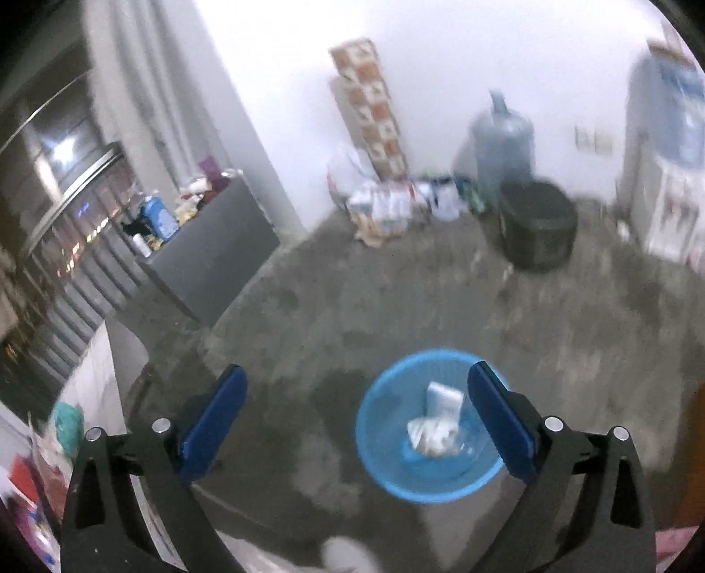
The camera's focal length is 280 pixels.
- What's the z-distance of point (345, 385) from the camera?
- 67.5 cm.
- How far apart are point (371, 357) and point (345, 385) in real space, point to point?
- 10.3 cm.
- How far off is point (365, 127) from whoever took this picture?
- 113.2 cm.
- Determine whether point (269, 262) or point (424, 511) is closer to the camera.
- Point (424, 511).
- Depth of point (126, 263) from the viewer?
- 171.7 cm.
